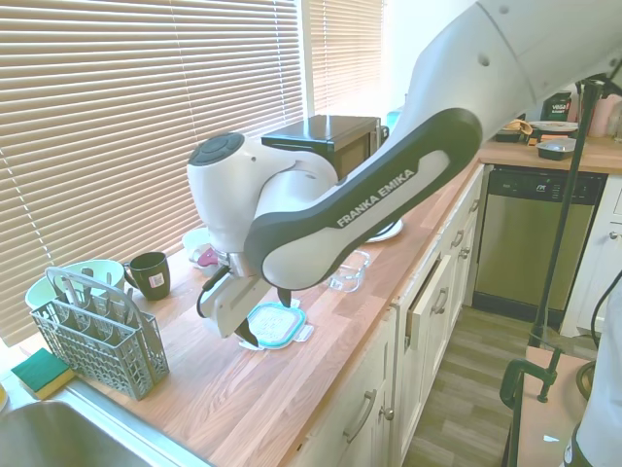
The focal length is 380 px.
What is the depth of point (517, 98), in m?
0.33
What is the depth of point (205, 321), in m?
0.54
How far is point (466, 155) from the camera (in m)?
0.33
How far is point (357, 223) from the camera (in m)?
0.36
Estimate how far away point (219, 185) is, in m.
0.43
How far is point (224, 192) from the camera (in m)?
0.43
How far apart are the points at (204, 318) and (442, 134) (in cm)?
39.2
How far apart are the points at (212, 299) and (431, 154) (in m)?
0.33
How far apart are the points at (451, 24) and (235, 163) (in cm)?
25.0
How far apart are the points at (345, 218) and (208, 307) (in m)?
0.26
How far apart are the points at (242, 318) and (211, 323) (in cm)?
6.0
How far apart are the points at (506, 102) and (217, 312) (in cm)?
40.9
